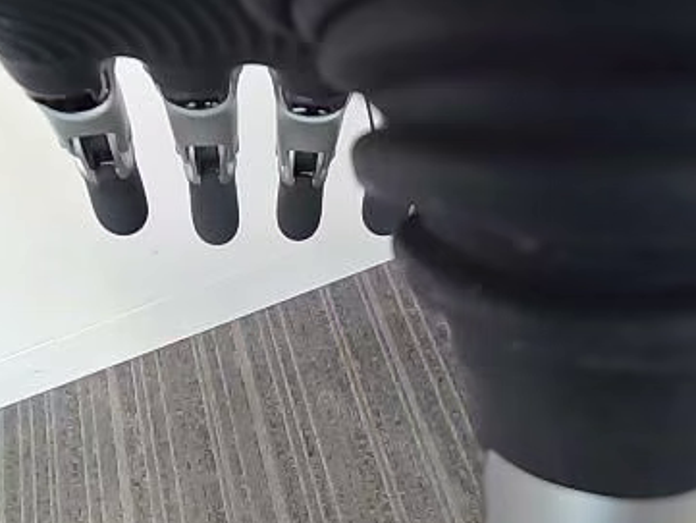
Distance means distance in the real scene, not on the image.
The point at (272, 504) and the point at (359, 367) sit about 15.0 cm from each other.
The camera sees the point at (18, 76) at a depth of 11.2 cm.
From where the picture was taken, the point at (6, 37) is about 9.5 cm away.
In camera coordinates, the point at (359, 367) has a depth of 57.6 cm.
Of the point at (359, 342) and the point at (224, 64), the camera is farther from the point at (359, 342).
